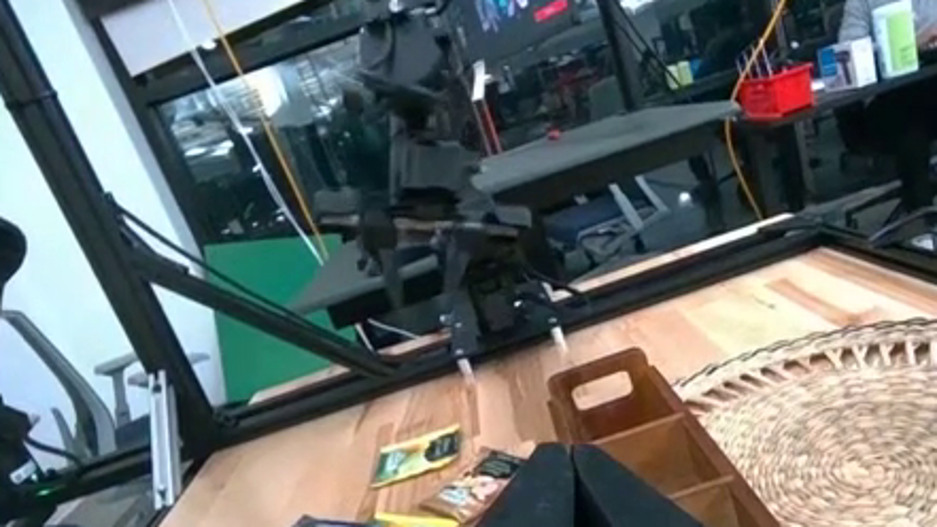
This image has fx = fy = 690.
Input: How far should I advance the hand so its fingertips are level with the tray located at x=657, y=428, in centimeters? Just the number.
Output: 26.2
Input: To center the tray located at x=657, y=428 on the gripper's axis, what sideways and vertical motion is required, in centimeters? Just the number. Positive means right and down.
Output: (+7.1, +12.4)
